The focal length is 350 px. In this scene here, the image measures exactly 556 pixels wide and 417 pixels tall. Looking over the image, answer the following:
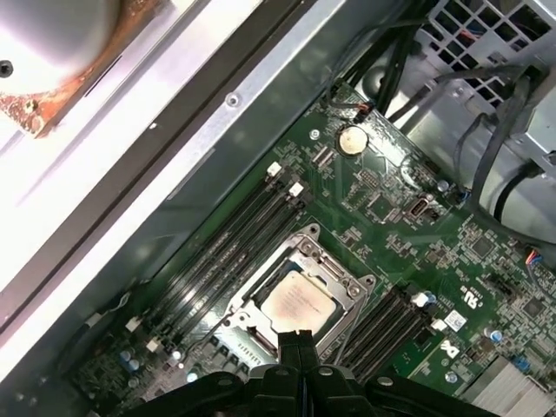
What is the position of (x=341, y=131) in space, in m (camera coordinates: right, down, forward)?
(0.047, -0.057, 0.246)

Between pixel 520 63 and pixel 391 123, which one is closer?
pixel 520 63

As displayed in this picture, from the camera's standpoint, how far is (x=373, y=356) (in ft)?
0.813

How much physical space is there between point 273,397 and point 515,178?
0.833 feet

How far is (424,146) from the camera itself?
26.4 cm

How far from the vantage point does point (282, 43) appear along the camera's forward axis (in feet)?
0.337

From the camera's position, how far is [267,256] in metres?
0.252

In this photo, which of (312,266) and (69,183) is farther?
(69,183)

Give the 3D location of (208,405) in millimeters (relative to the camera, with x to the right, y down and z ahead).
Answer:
(-19, 54, 96)

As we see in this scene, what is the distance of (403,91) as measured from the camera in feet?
0.876

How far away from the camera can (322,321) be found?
0.804 feet

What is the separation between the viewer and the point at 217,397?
0.098 metres

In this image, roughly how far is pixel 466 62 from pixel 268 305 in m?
0.221

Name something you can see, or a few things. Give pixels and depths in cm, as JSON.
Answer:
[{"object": "cpu", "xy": [300, 304], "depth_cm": 24.5}]

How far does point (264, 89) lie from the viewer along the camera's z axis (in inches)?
4.10

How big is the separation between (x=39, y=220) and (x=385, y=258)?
0.277 m

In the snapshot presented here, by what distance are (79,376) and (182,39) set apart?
0.274 meters

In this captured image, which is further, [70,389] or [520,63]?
[70,389]
